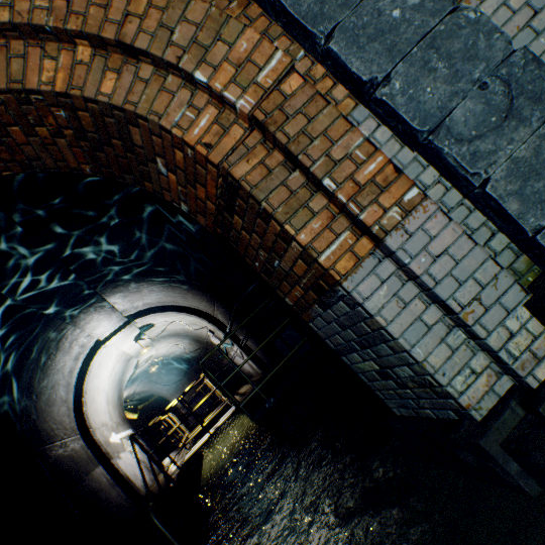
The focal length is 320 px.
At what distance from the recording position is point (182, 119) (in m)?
2.01

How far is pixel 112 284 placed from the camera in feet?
22.4

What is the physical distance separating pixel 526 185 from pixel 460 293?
640 millimetres

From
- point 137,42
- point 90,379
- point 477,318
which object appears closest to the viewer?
point 477,318

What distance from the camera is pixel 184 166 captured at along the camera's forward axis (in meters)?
2.24

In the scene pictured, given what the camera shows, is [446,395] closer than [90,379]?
Yes

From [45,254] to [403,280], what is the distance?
15.9 ft

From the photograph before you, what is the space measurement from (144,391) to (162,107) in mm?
19009

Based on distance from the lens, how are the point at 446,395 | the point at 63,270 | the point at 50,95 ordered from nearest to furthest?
the point at 446,395 < the point at 50,95 < the point at 63,270

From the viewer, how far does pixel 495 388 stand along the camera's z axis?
175 cm

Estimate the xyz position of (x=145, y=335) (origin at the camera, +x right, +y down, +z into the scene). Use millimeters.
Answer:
(-4436, 2241, 11372)

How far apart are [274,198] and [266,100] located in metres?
0.53

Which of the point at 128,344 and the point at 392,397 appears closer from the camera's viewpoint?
the point at 392,397

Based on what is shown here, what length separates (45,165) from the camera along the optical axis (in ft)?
8.60

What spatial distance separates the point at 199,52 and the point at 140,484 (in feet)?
34.0

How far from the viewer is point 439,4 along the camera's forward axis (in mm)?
1782

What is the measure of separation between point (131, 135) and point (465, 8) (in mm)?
2080

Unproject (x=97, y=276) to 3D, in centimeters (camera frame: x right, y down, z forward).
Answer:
(-330, 8, 623)

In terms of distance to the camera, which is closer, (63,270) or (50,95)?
(50,95)

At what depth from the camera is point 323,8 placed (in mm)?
1846

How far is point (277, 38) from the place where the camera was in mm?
2059

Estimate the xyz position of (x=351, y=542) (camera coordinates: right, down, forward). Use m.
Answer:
(0.67, 2.30, 2.59)

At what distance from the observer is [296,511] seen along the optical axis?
12.2ft
